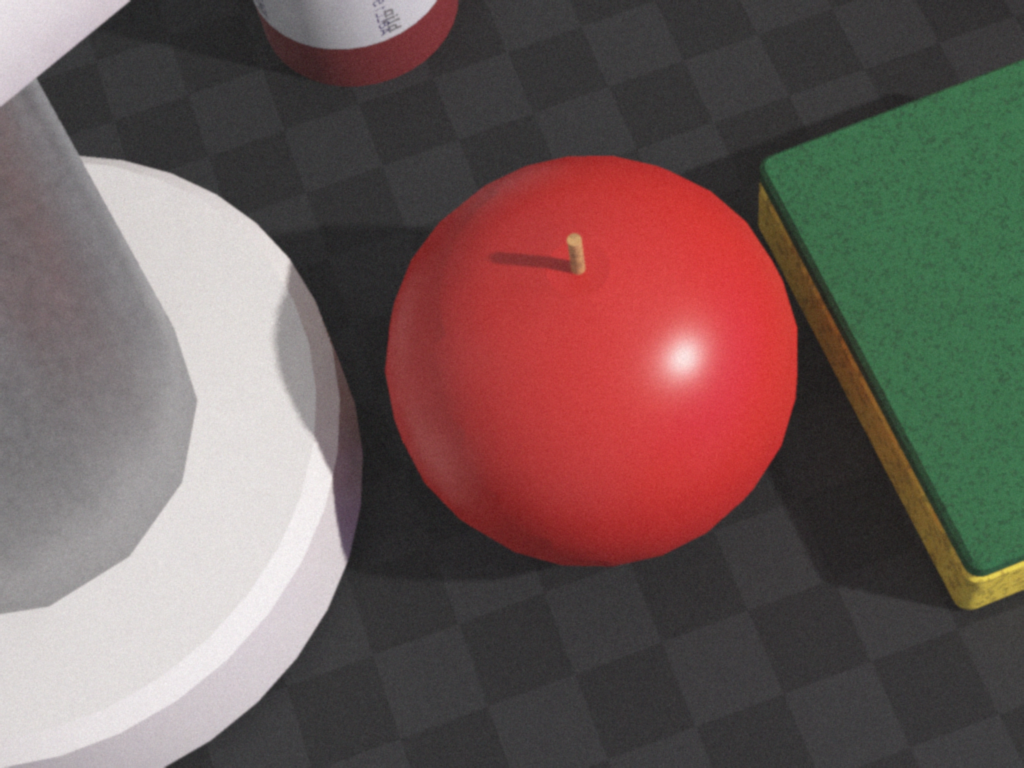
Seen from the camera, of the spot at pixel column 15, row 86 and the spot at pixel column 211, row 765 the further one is the spot at pixel column 211, row 765.
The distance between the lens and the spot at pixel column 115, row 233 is 35 centimetres.
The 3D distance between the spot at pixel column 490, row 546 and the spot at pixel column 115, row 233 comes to 11 centimetres.
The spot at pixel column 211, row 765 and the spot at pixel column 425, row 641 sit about 5 centimetres from each other.
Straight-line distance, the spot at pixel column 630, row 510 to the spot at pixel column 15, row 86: 14 centimetres.
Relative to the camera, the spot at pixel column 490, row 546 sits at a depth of 40 centimetres.
